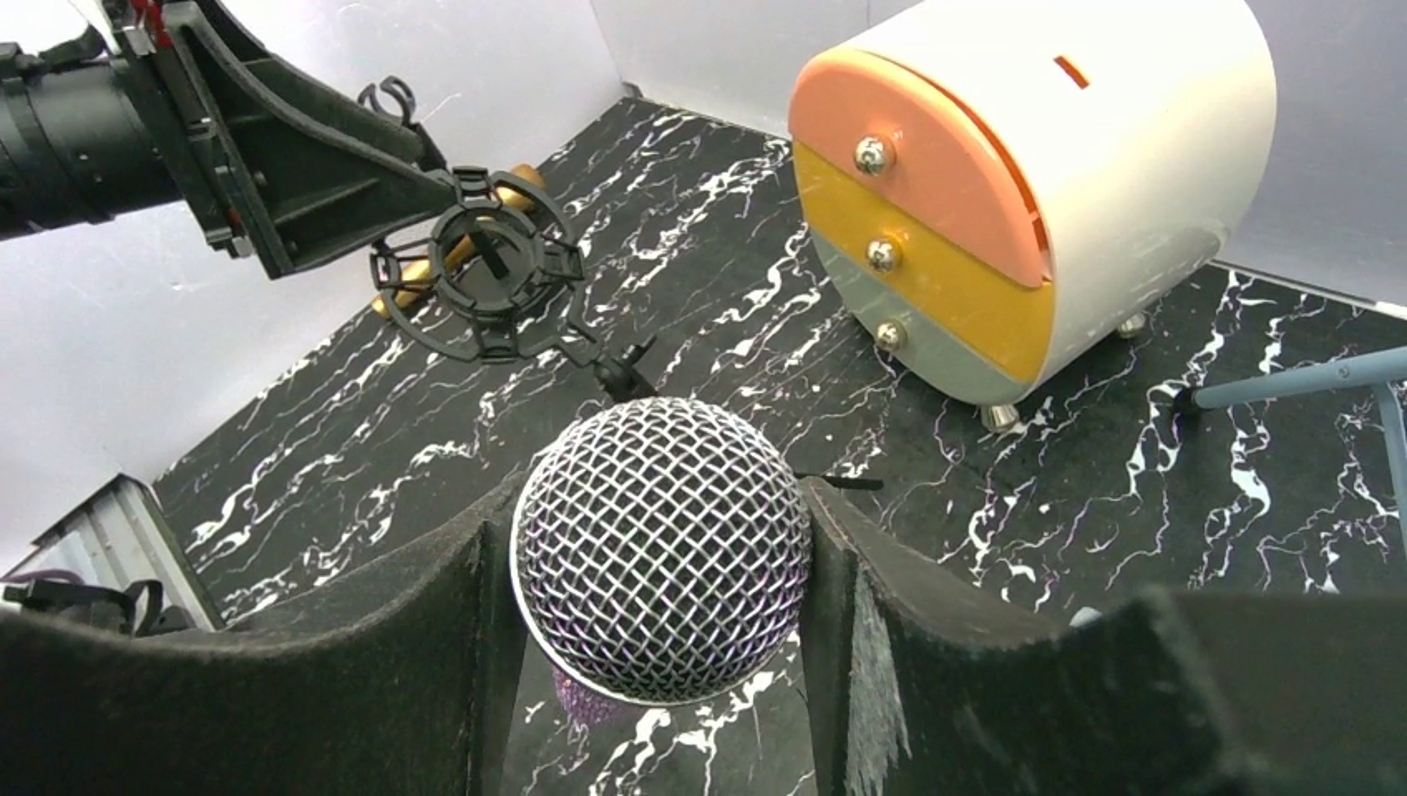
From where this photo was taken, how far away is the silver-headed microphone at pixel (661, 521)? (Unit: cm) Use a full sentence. The silver-headed microphone at pixel (661, 521) sits 10.0 centimetres from the camera.
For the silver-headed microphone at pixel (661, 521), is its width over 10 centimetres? no
